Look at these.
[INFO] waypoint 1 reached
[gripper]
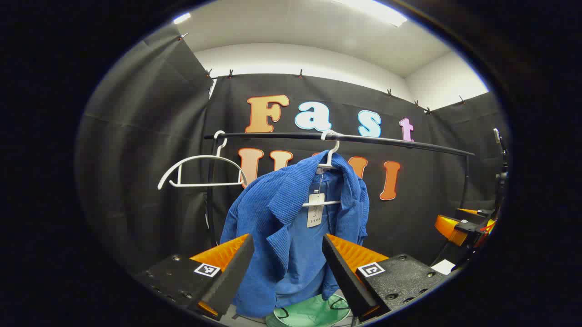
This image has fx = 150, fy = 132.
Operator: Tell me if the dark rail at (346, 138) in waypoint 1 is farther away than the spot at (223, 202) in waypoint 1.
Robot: no
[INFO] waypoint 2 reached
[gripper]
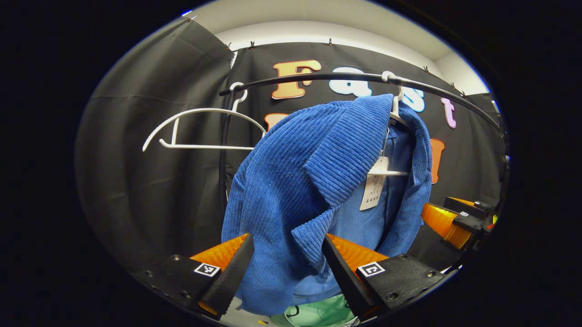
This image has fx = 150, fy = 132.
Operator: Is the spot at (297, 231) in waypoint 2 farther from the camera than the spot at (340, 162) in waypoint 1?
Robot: no
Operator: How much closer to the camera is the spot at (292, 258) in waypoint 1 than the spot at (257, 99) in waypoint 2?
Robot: 42.2cm
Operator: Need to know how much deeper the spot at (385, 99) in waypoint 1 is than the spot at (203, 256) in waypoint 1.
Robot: 76.8cm
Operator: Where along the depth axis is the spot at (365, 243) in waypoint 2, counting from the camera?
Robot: 19.7cm
